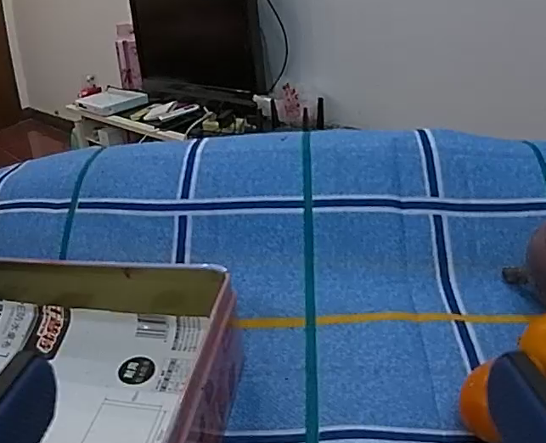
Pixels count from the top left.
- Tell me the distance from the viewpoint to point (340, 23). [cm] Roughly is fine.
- The range from the camera to point (340, 23) is 153 centimeters.
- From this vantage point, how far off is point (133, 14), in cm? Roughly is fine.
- The camera sees point (133, 14) at a depth of 207 centimeters.
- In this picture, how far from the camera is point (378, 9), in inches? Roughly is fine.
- The camera is separated from point (378, 9) by 56 inches.
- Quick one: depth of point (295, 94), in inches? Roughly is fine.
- From the lens, point (295, 94) is about 65 inches away.
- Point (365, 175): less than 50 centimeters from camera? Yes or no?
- Yes.
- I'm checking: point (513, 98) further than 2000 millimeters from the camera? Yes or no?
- No.
